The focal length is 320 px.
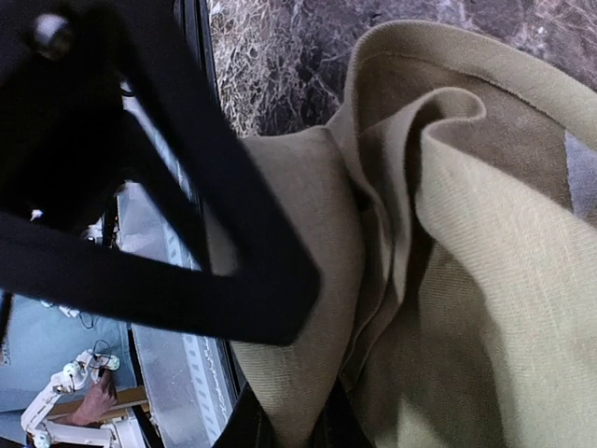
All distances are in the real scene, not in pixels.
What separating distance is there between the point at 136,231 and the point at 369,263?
37.8 cm

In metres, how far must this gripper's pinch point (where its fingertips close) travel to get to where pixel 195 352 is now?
0.14

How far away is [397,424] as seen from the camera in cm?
7.5

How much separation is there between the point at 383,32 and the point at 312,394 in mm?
84

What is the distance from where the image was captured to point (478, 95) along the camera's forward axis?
5.6 centimetres

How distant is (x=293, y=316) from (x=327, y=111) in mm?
65

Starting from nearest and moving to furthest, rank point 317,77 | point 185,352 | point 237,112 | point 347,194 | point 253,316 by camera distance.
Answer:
point 253,316, point 347,194, point 317,77, point 237,112, point 185,352

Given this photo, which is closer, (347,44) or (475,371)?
(475,371)

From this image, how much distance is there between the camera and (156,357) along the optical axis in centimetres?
35.2

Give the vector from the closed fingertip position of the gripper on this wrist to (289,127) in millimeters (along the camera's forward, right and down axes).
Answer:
(18, 0, -87)

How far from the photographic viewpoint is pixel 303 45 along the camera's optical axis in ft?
0.34

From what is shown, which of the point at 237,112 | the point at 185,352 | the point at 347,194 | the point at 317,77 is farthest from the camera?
the point at 185,352

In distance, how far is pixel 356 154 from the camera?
0.246 feet

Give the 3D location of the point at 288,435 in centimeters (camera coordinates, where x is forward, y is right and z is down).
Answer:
(6.1, 0.0, 4.7)

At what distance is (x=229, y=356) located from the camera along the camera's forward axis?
0.560 ft

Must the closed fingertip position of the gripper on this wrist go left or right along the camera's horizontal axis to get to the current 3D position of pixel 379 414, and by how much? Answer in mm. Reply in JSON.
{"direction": "right", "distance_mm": 26}

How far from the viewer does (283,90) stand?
0.373ft

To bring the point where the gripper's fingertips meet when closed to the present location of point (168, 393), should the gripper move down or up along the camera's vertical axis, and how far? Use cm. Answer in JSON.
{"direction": "down", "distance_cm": 14.8}

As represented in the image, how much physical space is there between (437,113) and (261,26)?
0.326 feet

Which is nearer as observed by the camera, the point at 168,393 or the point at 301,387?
the point at 301,387

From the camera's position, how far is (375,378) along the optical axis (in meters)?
0.08

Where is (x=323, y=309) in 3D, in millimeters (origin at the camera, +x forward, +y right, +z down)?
(66, 7, 18)

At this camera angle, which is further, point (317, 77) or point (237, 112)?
point (237, 112)

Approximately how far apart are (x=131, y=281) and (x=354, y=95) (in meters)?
0.07

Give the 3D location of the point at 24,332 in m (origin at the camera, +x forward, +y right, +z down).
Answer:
(0.811, -0.935, 0.382)

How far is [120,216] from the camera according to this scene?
54.4 centimetres
